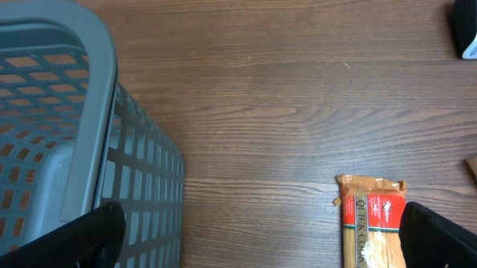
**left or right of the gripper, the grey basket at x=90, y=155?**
The grey basket at x=90, y=155? left.

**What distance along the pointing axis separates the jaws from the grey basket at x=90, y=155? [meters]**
0.055 m.

